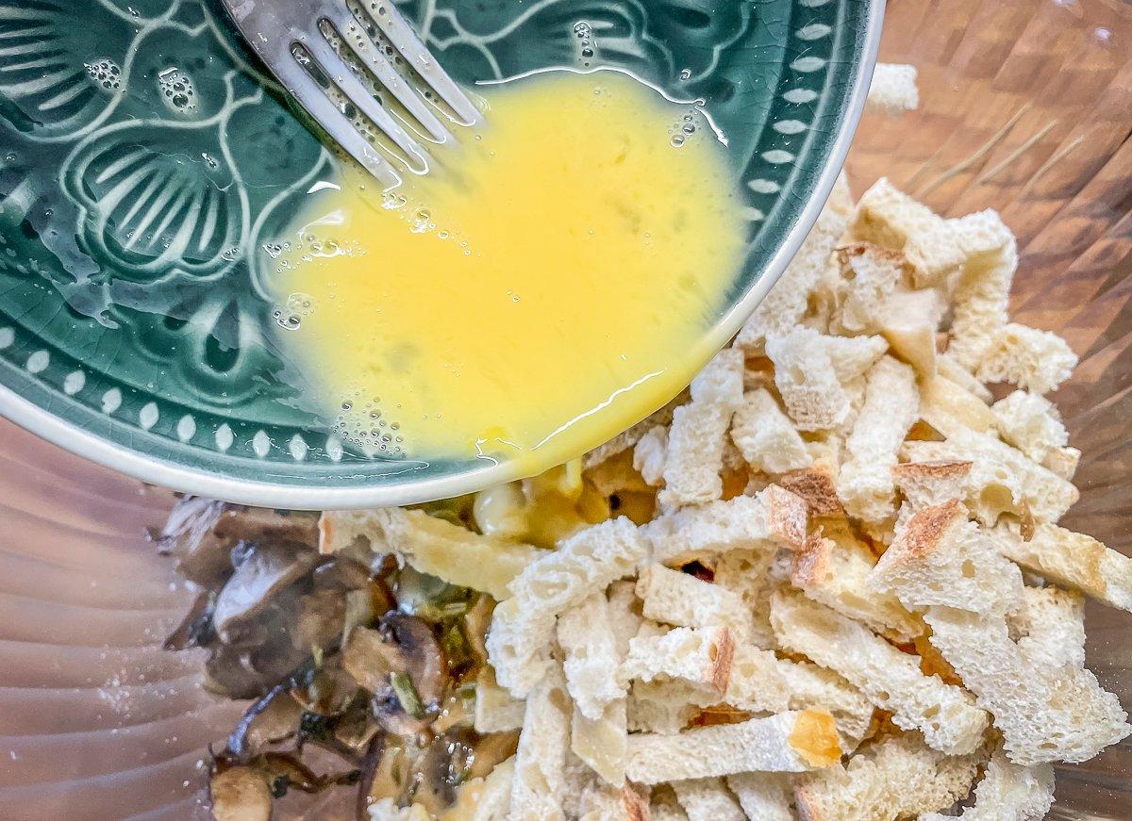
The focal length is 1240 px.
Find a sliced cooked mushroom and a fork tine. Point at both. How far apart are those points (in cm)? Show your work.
Sliced cooked mushroom: pixel (258, 581), depth: about 27.4 cm
Fork tine: pixel (364, 102), depth: about 24.1 cm
Offset in the image plane: about 10.2 cm
Depth offset = 27.4 - 24.1 = 3.3 cm
Straight-line distance = sqrt(offset in the image plane^2 + depth offset^2) = sqrt(10.2^2 + 3.3^2) = 10.7 cm
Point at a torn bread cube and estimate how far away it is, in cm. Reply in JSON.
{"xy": [879, 672], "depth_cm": 24.6}
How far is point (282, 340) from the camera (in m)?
0.231
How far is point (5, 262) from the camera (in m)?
0.215
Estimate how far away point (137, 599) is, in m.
0.281
